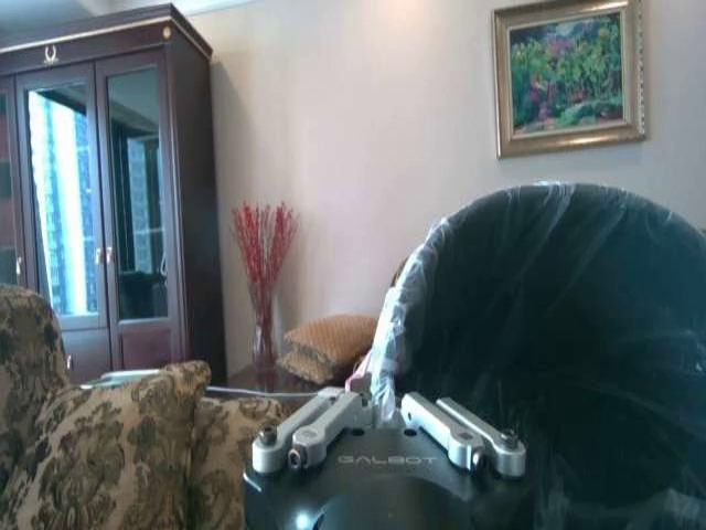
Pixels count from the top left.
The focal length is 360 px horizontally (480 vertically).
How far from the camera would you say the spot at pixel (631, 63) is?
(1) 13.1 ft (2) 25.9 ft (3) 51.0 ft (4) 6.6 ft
(4)
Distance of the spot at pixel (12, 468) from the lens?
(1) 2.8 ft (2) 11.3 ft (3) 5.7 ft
(1)
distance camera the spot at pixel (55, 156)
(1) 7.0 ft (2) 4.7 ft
(1)
